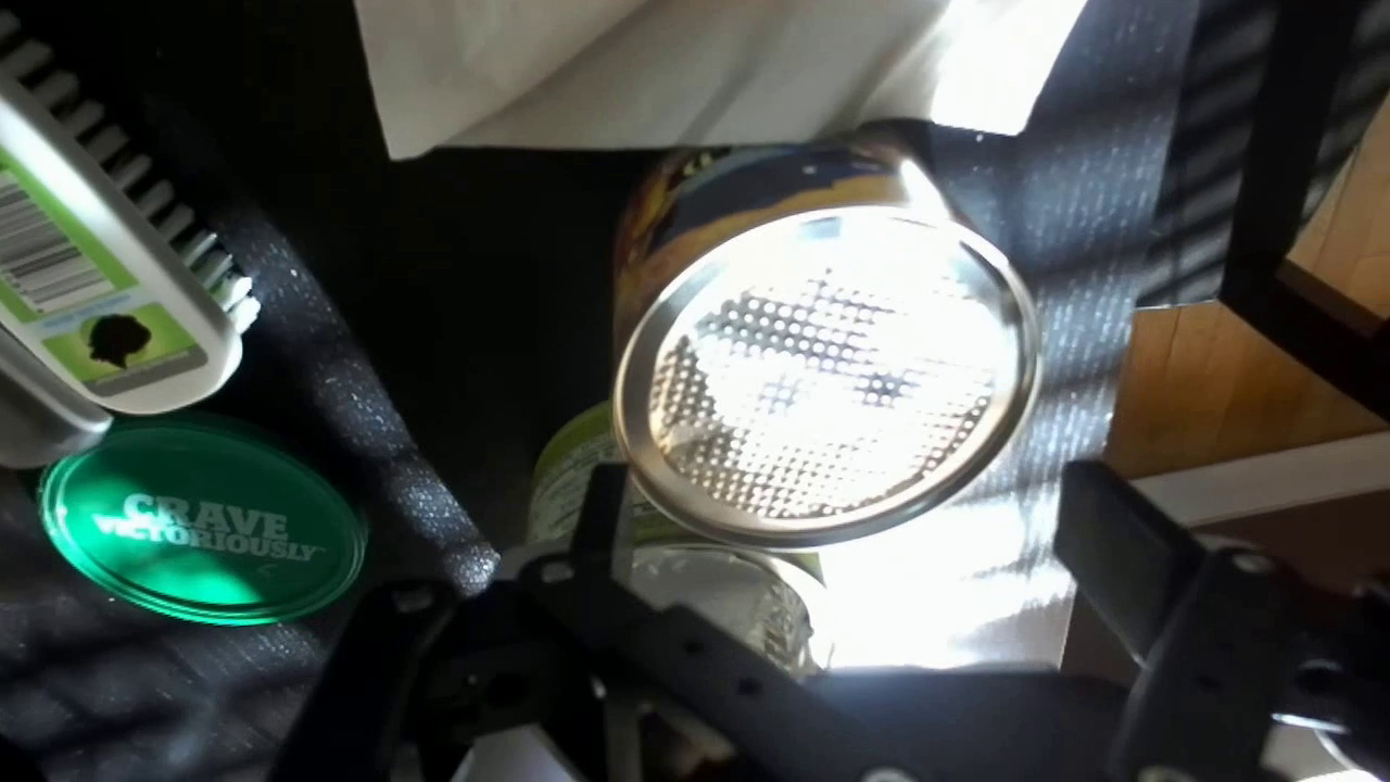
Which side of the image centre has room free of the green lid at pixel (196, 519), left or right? right
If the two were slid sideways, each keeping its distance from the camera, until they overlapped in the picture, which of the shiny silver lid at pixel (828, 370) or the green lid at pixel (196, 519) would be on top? the shiny silver lid
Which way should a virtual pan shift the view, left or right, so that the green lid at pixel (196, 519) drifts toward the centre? left
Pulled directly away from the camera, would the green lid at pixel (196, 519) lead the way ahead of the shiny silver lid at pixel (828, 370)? yes
